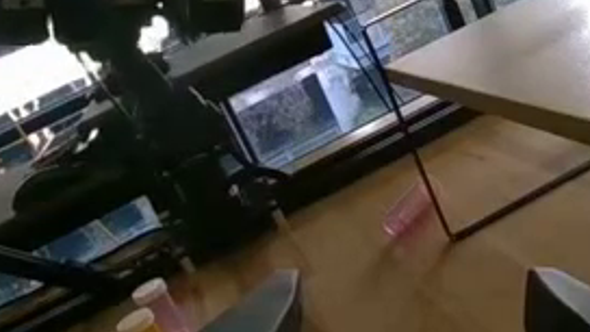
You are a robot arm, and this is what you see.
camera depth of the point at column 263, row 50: 1120 mm.
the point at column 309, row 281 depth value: 587 mm.
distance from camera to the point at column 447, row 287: 479 mm.
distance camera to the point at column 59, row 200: 1091 mm.
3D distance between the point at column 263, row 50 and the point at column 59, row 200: 384 mm.
